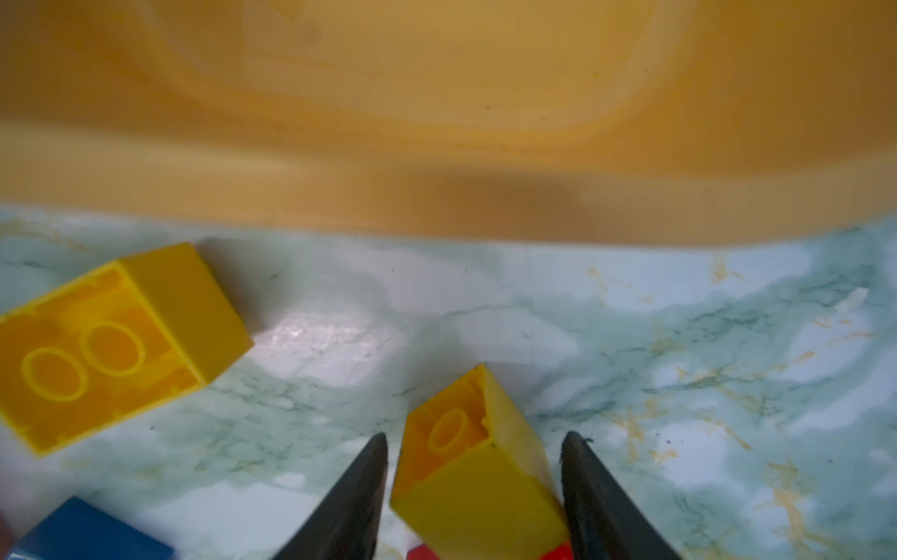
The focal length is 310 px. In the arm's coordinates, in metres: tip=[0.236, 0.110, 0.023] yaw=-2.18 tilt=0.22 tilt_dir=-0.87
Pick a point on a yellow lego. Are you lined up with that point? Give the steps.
Yellow lego: at (129, 337)
Where the gripper would land: (468, 452)
Gap right in the picture ≈ -0.080 m
Gap up in the picture ≈ 0.041 m
Picture right, in the arm's axes = (cos(yaw), sin(yaw)) = (cos(-2.18), sin(-2.18)) = (-0.572, -0.820)
Picture up, in the arm's axes = (-sin(yaw), cos(yaw)) = (0.820, -0.572)
Move = gap right · picture right + gap up · picture up = -0.080 · (-0.572, -0.820) + 0.041 · (0.820, -0.572) = (0.079, 0.042) m
Target = tip + move = (0.236, 0.110) + (0.079, 0.042) = (0.315, 0.152) m
Distance to move = √(0.079² + 0.042²) = 0.089 m
Lined up (within 0.02 m)? 0.089 ≥ 0.02, so no
